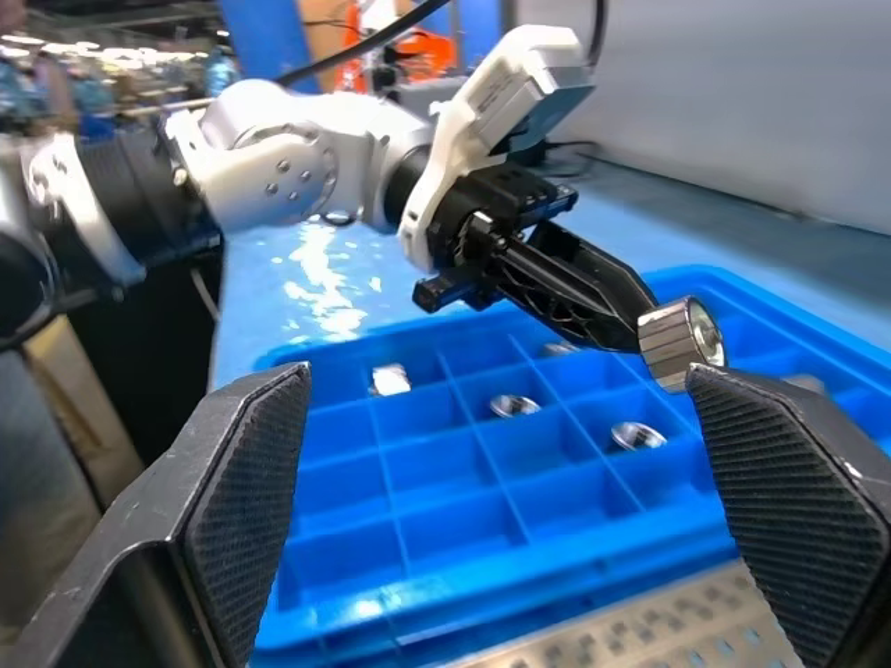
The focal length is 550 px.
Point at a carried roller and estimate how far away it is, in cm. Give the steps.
Position in the image: (681, 340)
Opposite edges: (645, 362), (716, 326)
Apparent size = √((716 − 645)² + (362 − 326)²) = 80 px
Physical size ≈ 2.8 cm
Depth = focal length × physical size / apparent size = 550 × 2.8 / 80 = 19.2 cm
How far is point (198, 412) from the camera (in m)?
0.077
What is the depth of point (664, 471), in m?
0.265
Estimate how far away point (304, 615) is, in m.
0.184
